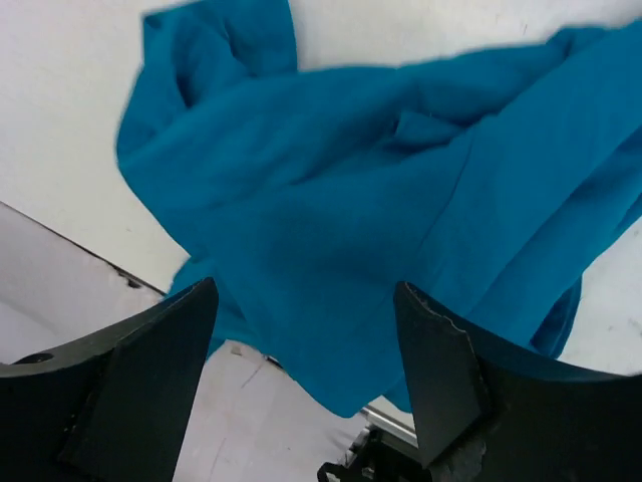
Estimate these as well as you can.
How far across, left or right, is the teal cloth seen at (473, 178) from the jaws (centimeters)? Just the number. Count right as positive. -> +6.9
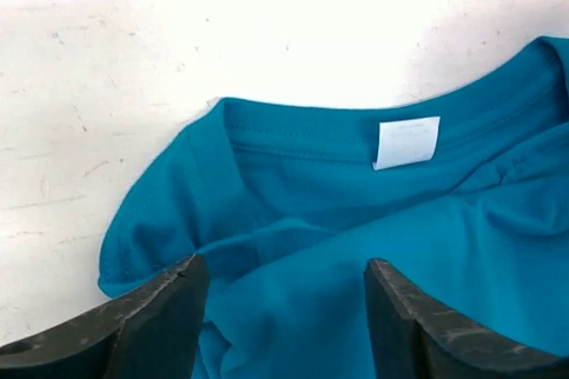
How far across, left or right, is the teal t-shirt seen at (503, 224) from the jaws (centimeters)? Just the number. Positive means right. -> +8.7
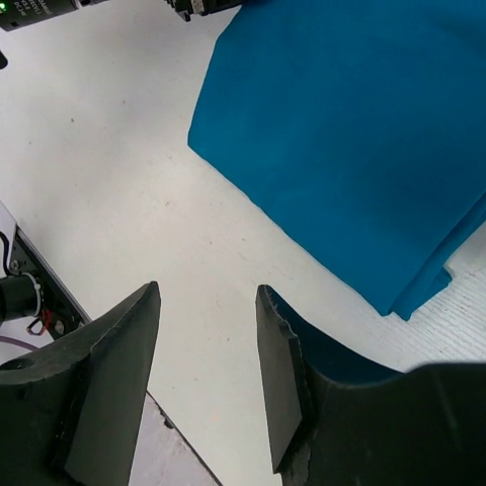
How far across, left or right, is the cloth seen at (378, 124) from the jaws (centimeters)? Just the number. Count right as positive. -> +9.8
